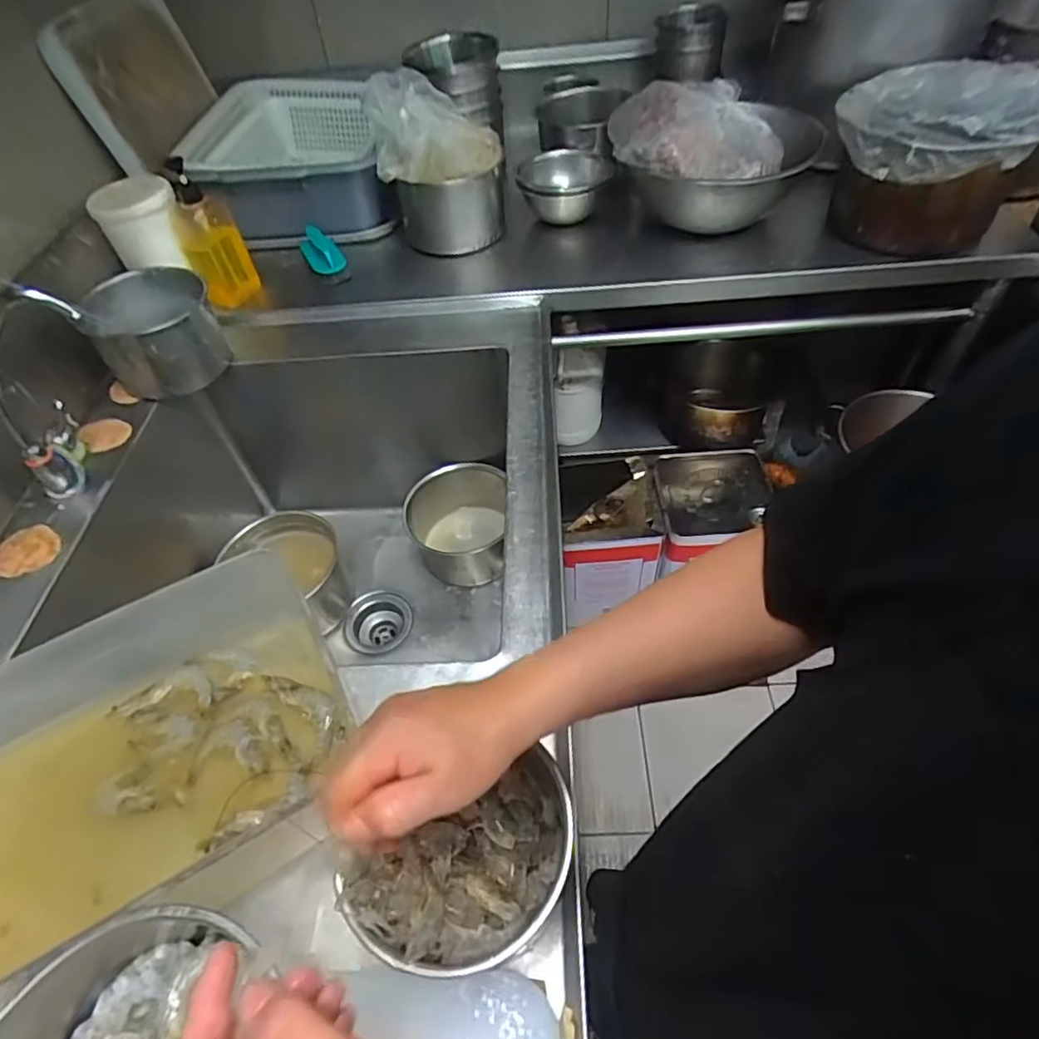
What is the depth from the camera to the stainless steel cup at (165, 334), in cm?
87.8
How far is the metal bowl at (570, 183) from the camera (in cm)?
105.8
